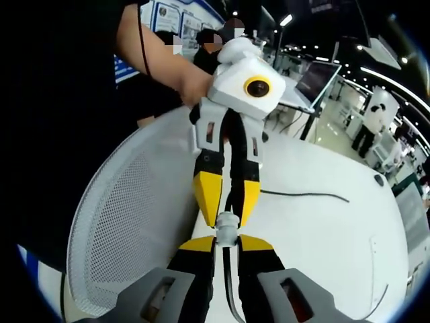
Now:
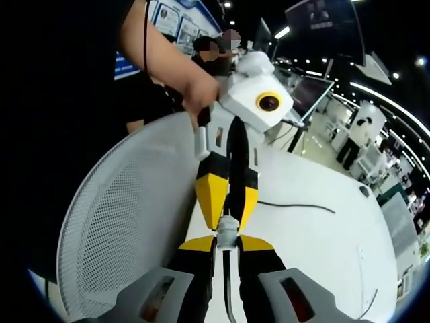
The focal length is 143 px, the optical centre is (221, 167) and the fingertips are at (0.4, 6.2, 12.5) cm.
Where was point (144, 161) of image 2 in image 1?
[152, 156]
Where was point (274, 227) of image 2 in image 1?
[284, 218]
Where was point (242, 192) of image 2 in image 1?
[241, 186]
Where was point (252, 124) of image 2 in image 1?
[247, 112]
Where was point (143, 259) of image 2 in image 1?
[152, 251]
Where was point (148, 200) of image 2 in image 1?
[157, 194]
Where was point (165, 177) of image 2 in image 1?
[173, 170]
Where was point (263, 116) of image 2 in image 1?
[255, 102]
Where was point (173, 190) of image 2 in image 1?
[181, 183]
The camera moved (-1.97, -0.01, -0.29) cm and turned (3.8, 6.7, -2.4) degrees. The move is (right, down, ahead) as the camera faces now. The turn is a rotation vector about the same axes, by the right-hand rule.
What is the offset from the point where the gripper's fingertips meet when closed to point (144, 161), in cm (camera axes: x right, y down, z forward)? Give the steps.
In image 1: (152, 156)
Lens distortion: small
With the camera's turn undone = (152, 156) rotated by (-3.8, -6.7, 2.4) degrees = (131, 162)
Shift in x = 131 − 144 = -13 px
Pixels from centre = 131 − 221 = -90 px
Depth = (focal length × move right − pixels from centre × move ahead) ÷ shift = (143 × (-1.97) − (-90) × (-0.29)) ÷ (-13) = (-281.71 − 26.1) ÷ (-13) = -307.81 ÷ (-13) = 23.7 cm
Right of the camera ≈ -14.2 cm
Down from the camera ≈ -1.1 cm
Offset = (right, down, depth) − fingertips = (-14.2, -1.1, 23.7) − (0.4, 6.2, 12.5) = (-14.6, -7.3, 11.2) cm
Would the fingertips close on that exact spot? no
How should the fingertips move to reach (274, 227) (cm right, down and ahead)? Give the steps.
In image 1: (284, 218)
Lens distortion: too large to triangulate
Depth ≈ 30.9 cm
Right of the camera ≈ 12.9 cm
Down from the camera ≈ 14.5 cm
Offset = (right, down, depth) − fingertips = (12.9, 14.5, 30.9) − (0.4, 6.2, 12.5) = (12.5, 8.3, 18.4) cm
Would the fingertips close on that exact spot? no
